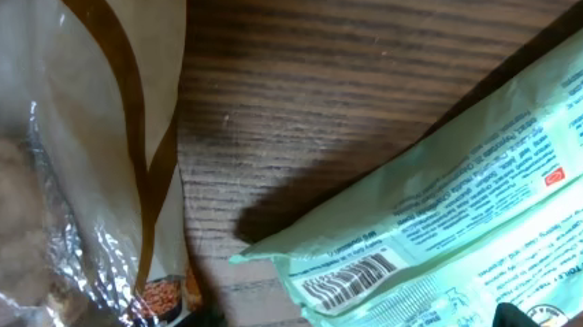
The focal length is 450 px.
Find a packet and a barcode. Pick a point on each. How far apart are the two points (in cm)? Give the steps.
Packet: at (535, 211), depth ~ 11.1 cm
Barcode: at (335, 288), depth ~ 11.9 cm
Offset in the image plane ~ 5.5 cm
Depth offset = 11.9 - 11.1 = 0.8 cm
Straight-line distance = sqrt(offset in the image plane**2 + depth offset**2) = sqrt(5.5**2 + 0.8**2) = 5.6 cm
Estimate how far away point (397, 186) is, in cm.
11.8
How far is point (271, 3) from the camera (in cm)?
10.3
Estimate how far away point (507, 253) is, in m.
0.117
